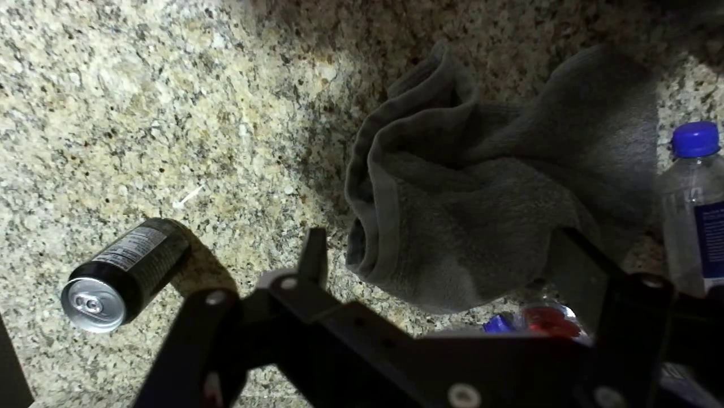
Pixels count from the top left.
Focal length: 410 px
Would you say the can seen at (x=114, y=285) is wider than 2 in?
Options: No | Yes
Yes
